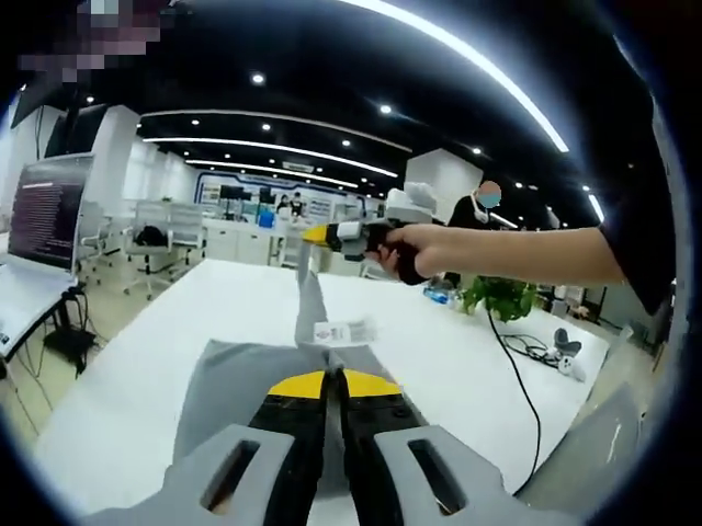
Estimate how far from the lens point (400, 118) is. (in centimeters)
Approx. 298cm.
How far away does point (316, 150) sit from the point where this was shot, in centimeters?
Approx. 491cm.
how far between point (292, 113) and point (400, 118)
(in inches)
Approx. 72in.
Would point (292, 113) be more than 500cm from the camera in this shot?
No.
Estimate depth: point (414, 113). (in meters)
Approx. 2.73m.
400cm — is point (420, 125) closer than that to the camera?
Yes.
